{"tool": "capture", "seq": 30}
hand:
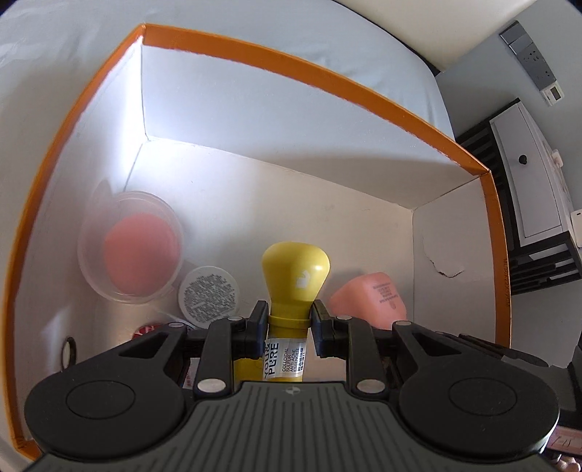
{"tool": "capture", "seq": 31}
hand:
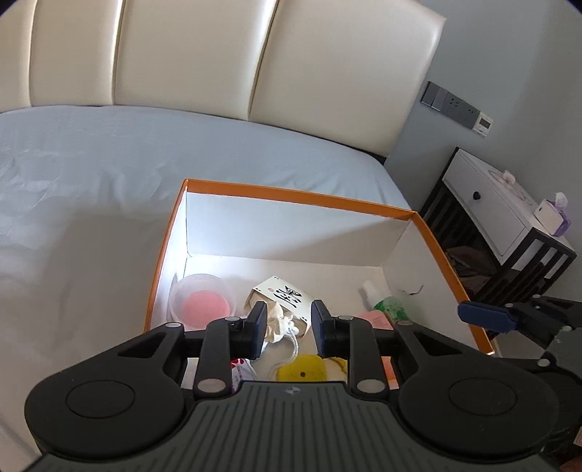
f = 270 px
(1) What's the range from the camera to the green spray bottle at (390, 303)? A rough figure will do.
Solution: Around 31 cm.
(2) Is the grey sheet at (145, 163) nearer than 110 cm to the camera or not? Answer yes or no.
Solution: Yes.
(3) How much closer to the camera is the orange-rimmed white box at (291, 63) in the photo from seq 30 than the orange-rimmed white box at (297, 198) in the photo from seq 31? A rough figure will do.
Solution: 18 cm.
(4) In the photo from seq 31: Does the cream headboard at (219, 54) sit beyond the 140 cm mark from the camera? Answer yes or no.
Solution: No.
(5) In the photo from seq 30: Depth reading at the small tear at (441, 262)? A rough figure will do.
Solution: Around 24 cm.
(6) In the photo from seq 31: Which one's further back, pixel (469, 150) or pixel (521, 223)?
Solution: Pixel (469, 150).
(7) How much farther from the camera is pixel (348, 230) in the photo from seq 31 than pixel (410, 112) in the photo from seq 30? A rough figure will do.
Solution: 19 cm.
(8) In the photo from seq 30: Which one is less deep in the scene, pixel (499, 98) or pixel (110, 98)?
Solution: Pixel (110, 98).
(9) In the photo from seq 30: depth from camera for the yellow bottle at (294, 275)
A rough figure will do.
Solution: Around 13 cm.
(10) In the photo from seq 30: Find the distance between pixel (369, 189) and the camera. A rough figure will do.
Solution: Around 26 cm.
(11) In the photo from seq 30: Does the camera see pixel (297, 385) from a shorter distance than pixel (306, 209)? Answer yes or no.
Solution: Yes.
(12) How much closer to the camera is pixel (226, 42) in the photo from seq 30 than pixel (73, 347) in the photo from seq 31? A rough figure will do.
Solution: 9 cm.
